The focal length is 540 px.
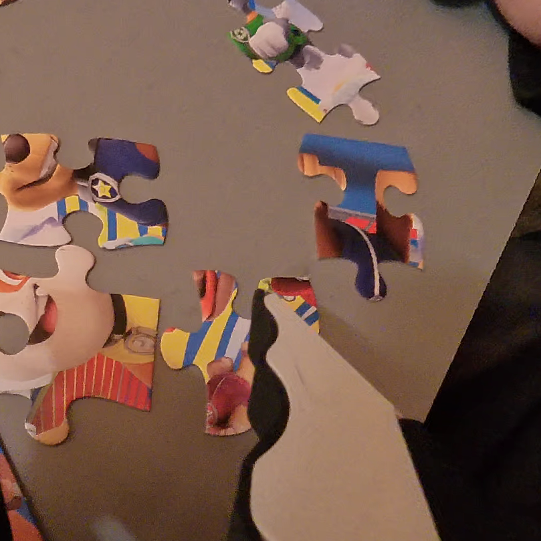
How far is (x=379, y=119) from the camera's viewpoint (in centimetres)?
26.3

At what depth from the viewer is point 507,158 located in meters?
0.28

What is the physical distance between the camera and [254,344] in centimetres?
13.5

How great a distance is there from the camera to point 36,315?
16.3 centimetres

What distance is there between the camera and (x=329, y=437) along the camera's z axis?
0.09 m

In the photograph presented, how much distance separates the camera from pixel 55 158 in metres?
0.19

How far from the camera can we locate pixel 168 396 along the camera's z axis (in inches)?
6.65
